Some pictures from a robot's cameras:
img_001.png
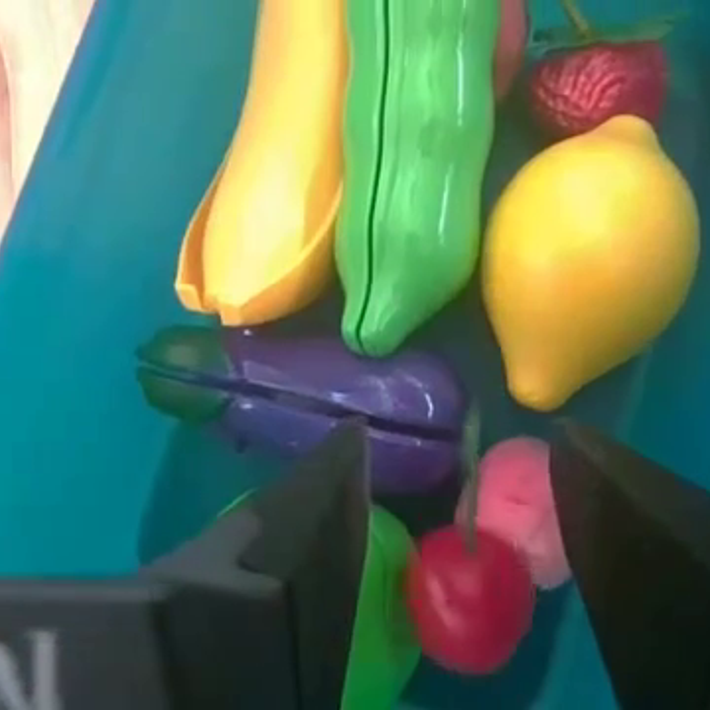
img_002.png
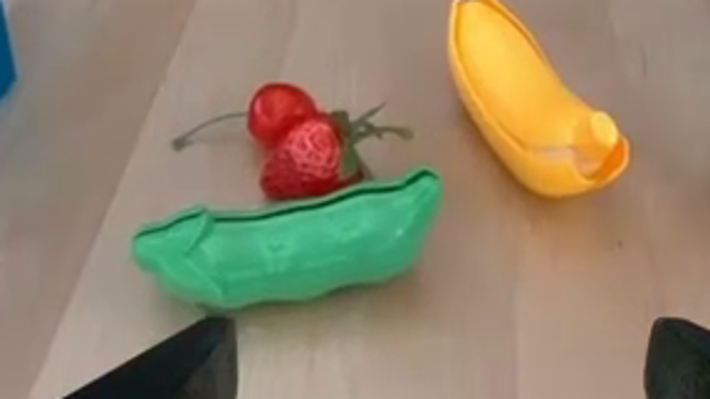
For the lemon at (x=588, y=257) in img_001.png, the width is 4.7 centimetres.
